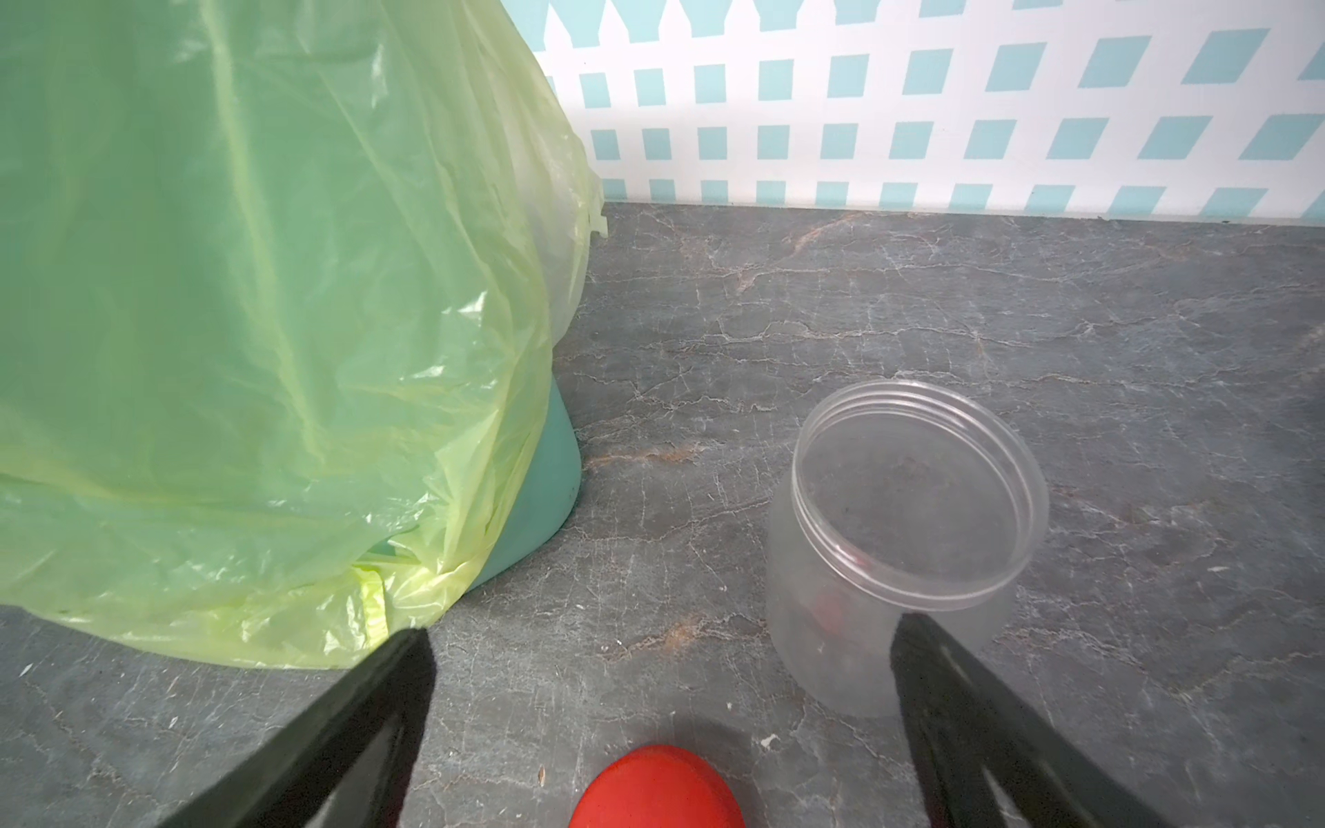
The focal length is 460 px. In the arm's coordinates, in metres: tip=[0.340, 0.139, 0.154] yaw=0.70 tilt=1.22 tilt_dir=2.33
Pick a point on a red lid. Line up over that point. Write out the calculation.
Red lid: pixel (659, 790)
Spot straight below the gripper: (702, 762)
Gap right in the image ~ -0.016 m
Gap up in the image ~ -0.009 m
Image right, in the arm's axes = (cos(yaw), sin(yaw)) = (cos(0.70), sin(0.70)) = (0.765, 0.644)
Image up, in the arm's axes = (-sin(yaw), cos(yaw)) = (-0.644, 0.765)
Move = gap right * image right + gap up * image up = -0.016 * (0.765, 0.644) + (-0.009) * (-0.644, 0.765) = (-0.006, -0.017) m
Goal = tip + move = (0.340, 0.139) + (-0.006, -0.017) = (0.334, 0.122) m
Distance to move = sqrt((-0.006)**2 + (-0.017)**2) = 0.018 m
Lined up before moving (within 0.02 m)? 0.018 < 0.02, so yes
